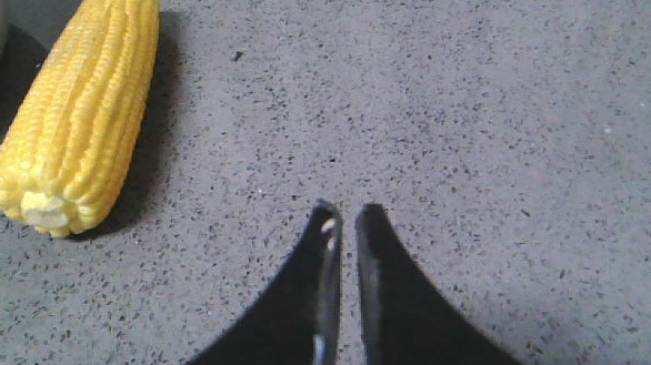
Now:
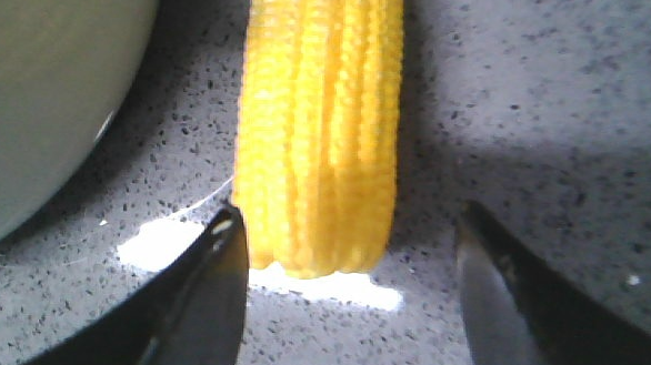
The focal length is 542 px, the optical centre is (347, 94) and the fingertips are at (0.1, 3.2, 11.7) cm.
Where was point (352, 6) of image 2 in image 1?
[107, 50]
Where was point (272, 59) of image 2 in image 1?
[47, 73]
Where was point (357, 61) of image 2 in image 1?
[104, 76]
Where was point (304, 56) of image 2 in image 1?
[68, 69]
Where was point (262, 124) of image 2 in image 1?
[29, 107]
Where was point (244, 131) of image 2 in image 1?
[17, 114]
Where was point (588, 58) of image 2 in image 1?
[270, 103]
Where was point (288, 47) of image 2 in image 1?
[58, 66]
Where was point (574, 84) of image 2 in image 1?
[261, 117]
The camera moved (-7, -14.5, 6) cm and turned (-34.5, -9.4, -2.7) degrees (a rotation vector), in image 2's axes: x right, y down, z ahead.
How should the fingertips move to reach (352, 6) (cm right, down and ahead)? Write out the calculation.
In image 1: (107, 50)
Lens distortion: small
With the camera's turn undone = (107, 50) rotated by (34.5, 9.4, 2.7) degrees = (170, -343)
Shift in y = -343 - 6 = -349 px
Pixels from centre = -343 - 94 = -437 px
Depth = (focal length * move down - pixels from centre * move ahead) / shift = (542 * (-14.5) - (-437) * 6) / (-349) = (-7859 - (-2622)) / (-349) = -5237 / (-349) = 15.0 cm
Right of the camera = (x - centre x) * depth / focal length = (352 - 347) * 15.0 / 542 = 0.1 cm
Down from the camera = (y - centre y) * depth / focal length = (6 - 94) * 15.0 / 542 = -2.4 cm
Offset = (right, down, depth) - fingertips = (0.1, -2.4, 15.0) - (0.1, 3.2, 11.7) = (0.0, -5.6, 3.3) cm
Between the fingers? no
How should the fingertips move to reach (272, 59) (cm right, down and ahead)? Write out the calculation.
In image 1: (47, 73)
Lens distortion: small
With the camera's turn undone = (47, 73) rotated by (34.5, 9.4, 2.7) degrees = (110, -308)
Shift in y = -308 - 59 = -367 px
Pixels from centre = -308 - 94 = -402 px
Depth = (focal length * move down - pixels from centre * move ahead) / shift = (542 * (-14.5) - (-402) * 6) / (-367) = (-7859 - (-2412)) / (-367) = -5447 / (-367) = 14.8 cm
Right of the camera = (x - centre x) * depth / focal length = (272 - 347) * 14.8 / 542 = -2.0 cm
Down from the camera = (y - centre y) * depth / focal length = (59 - 94) * 14.8 / 542 = -1.0 cm
Offset = (right, down, depth) - fingertips = (-2.0, -1.0, 14.8) - (0.1, 3.2, 11.7) = (-2.1, -4.2, 3.1) cm
Between the fingers? no
